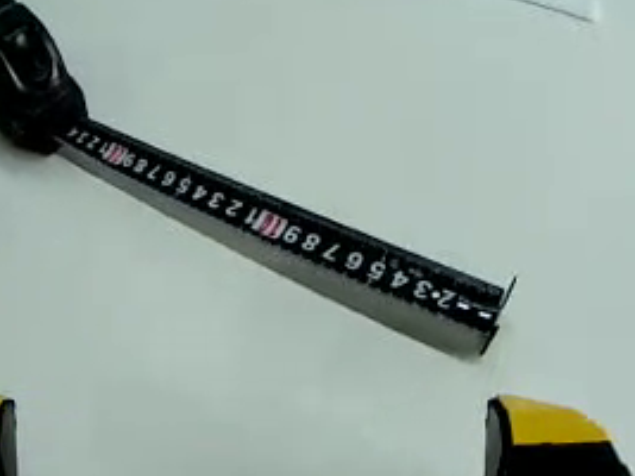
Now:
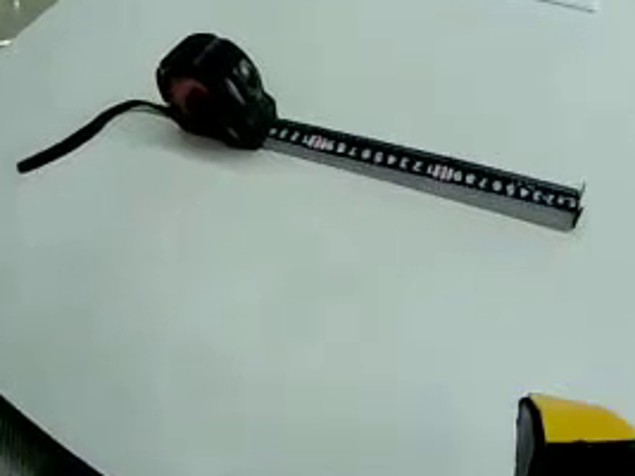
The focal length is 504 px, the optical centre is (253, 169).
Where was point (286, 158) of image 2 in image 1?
[77, 171]
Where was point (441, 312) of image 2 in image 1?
[186, 463]
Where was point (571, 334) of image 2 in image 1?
out of view
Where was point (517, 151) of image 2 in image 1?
[420, 205]
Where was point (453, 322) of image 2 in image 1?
out of view
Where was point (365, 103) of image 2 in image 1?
[212, 107]
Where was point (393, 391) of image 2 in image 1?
out of view
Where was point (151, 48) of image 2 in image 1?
hidden
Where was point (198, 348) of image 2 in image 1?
out of view
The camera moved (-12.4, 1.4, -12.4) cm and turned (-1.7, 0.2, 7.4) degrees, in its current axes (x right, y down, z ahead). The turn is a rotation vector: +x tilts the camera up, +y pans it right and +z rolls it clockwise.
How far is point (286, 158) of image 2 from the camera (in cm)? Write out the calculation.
In image 1: (77, 171)
Lens distortion: too large to triangulate
Estimated depth: about 39.3 cm
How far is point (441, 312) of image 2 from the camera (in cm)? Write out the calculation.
In image 1: (186, 463)
Lens distortion: too large to triangulate
Estimated depth: about 28.1 cm
